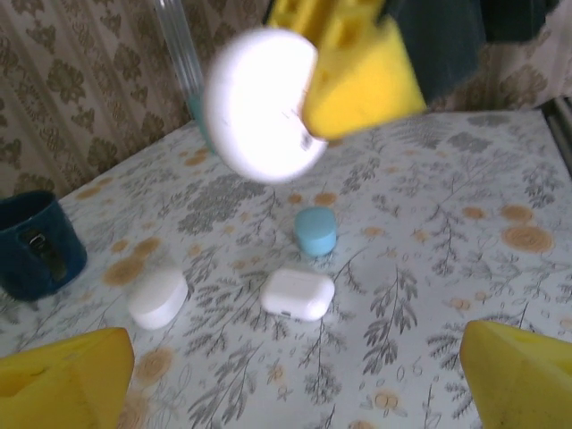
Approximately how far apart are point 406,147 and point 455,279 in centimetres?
27.4

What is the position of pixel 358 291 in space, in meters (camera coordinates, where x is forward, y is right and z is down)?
(0.295, 0.059, 0.065)

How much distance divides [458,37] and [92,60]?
2.274 ft

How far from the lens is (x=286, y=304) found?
0.273 m

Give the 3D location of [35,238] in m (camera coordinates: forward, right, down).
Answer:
(0.313, -0.230, 0.021)

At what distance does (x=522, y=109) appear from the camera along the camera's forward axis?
60.4cm

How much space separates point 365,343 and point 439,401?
5.9 cm

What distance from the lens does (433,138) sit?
0.527 m

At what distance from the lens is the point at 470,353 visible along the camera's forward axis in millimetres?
88

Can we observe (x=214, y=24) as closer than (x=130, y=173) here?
No

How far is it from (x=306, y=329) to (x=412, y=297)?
89mm

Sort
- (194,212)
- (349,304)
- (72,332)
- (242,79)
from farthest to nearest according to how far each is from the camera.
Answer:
(194,212), (72,332), (349,304), (242,79)

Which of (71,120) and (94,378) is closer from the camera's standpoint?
(94,378)

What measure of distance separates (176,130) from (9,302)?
1.704 ft

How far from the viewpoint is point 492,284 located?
0.276 m

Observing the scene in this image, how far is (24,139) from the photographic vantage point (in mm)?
533

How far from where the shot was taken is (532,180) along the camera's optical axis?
38.8cm

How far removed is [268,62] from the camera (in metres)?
0.102

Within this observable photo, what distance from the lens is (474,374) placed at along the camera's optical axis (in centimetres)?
8.6

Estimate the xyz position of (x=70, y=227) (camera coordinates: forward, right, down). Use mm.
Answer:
(375, -238, 13)

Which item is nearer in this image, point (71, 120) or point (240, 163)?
point (240, 163)

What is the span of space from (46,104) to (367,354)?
24.17 inches

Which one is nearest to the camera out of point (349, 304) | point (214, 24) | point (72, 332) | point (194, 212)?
point (349, 304)
